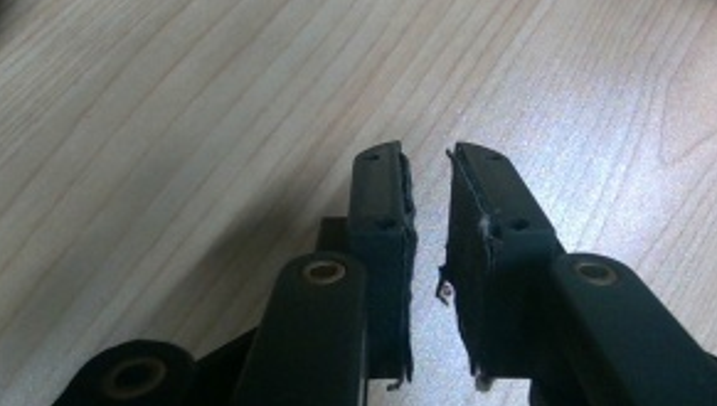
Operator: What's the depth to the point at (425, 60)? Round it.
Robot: 14cm
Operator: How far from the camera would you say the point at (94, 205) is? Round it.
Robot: 12cm
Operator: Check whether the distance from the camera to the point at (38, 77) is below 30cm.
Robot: yes
